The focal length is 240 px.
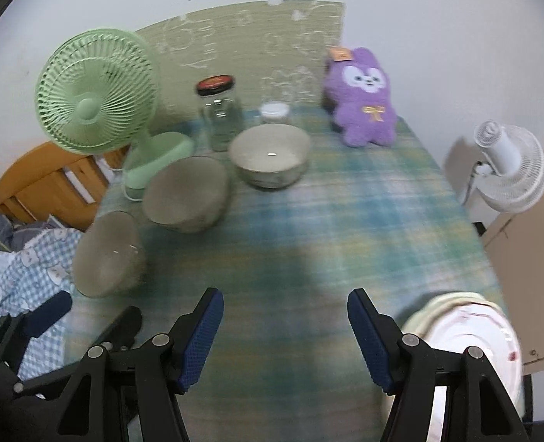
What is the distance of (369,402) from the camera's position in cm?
18.5

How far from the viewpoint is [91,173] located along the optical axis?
0.559 meters

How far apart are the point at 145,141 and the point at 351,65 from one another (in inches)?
16.85

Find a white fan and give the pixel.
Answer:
(510, 168)

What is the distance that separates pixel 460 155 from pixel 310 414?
2.900 feet

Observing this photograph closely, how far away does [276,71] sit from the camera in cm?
44.5

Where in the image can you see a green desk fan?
(97, 90)

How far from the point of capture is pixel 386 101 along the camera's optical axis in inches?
15.14

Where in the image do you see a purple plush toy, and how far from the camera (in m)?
(364, 98), 0.379 m

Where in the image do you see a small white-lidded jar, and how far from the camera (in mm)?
[274, 112], 397 mm

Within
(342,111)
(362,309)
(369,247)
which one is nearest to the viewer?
(362,309)

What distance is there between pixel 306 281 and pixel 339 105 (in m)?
0.341

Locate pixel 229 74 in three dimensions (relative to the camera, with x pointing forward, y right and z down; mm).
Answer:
(444, -96, -320)

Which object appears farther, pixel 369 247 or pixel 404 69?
pixel 404 69

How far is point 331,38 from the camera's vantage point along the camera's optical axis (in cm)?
37.9

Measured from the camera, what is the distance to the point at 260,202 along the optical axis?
14.35 inches

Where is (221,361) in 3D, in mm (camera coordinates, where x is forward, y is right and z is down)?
(231, -59, 157)

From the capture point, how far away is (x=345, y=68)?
37.7 centimetres

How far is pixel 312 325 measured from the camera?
24.9 centimetres

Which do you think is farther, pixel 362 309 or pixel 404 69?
pixel 404 69

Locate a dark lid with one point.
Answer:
[215, 85]

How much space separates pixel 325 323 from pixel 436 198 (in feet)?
0.956
